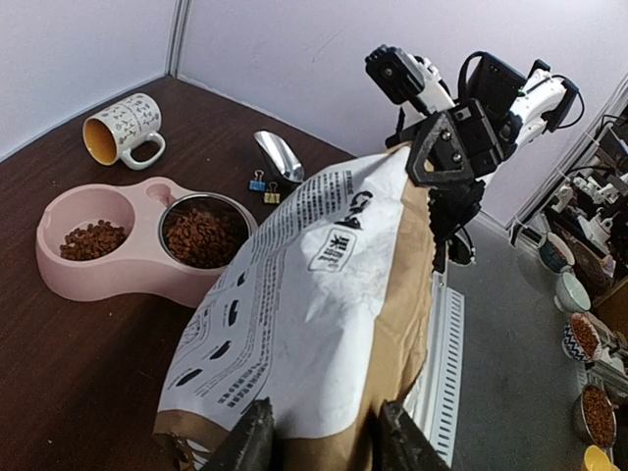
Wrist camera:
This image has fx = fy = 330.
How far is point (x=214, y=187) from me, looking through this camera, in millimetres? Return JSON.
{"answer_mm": 513}
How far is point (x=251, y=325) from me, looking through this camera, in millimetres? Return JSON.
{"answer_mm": 162}
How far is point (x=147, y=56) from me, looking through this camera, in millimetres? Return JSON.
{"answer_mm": 655}
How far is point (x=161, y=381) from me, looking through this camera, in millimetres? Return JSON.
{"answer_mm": 296}
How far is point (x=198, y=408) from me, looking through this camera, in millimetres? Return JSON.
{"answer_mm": 129}
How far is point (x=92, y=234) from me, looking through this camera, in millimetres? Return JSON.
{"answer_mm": 358}
